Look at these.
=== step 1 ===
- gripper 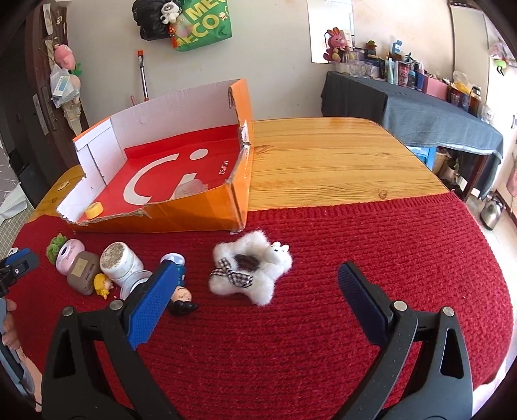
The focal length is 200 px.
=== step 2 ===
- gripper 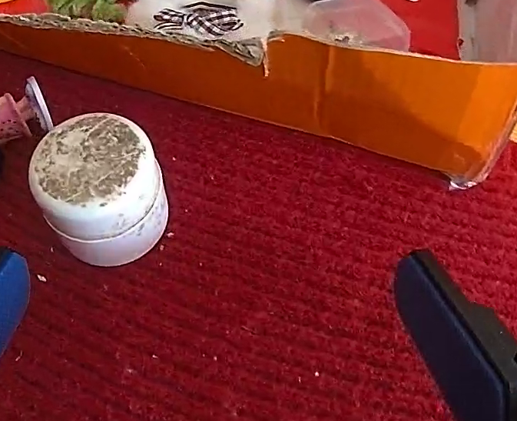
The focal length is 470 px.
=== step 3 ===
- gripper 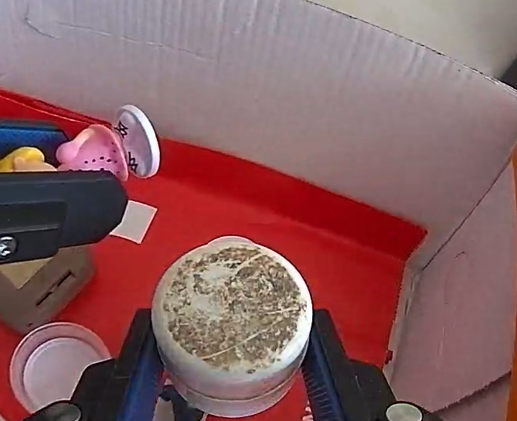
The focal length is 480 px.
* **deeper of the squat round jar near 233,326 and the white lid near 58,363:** the white lid
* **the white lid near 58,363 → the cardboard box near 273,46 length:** 146 millimetres
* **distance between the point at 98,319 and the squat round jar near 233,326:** 113 millimetres
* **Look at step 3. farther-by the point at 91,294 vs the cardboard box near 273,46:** 30 millimetres
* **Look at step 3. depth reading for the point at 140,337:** 97 millimetres
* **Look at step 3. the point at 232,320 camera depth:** 96 millimetres
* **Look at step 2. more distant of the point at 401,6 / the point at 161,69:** the point at 401,6
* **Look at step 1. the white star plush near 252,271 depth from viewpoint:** 137 millimetres
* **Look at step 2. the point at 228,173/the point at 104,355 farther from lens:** the point at 228,173
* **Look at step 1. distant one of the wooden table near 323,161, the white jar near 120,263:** the wooden table
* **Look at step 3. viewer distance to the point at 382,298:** 208 millimetres
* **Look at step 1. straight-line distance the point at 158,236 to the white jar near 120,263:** 61 millimetres
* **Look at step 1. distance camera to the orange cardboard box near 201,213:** 157 millimetres
